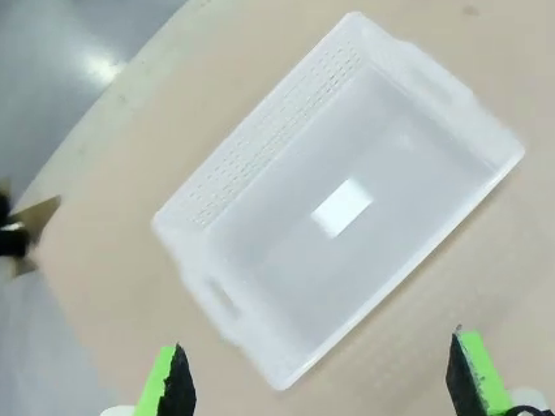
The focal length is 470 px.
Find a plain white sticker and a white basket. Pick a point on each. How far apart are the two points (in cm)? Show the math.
Plain white sticker: at (351, 200), depth ≈ 47.5 cm
White basket: at (371, 151), depth ≈ 47.6 cm
Offset across the image ≈ 5.4 cm
Depth offset = 47.6 − 47.5 = 0.1 cm
Distance = √(offset across the image² + depth offset²) = √(5.4² + 0.1²) = 5.4 cm
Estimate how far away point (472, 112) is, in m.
0.389
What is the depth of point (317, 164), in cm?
49.3
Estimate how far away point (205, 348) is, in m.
0.494
